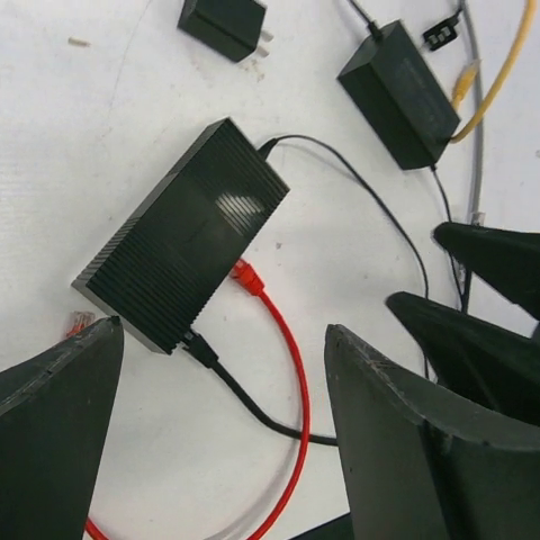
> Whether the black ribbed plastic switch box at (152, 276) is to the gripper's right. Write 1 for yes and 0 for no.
0
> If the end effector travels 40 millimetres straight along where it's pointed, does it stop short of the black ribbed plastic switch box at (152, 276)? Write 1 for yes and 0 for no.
1
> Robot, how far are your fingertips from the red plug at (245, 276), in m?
0.18 metres
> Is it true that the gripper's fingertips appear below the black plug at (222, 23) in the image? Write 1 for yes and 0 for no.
1
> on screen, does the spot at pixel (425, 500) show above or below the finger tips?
below
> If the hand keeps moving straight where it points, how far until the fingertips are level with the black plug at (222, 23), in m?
0.24 metres
